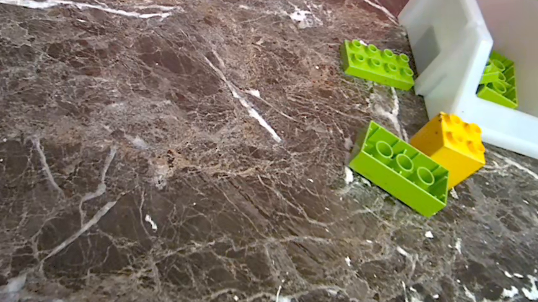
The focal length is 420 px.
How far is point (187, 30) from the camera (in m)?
0.337
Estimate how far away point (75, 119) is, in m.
0.261
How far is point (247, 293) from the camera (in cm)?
22.8
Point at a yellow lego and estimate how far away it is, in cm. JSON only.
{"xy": [450, 144], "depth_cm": 28.9}
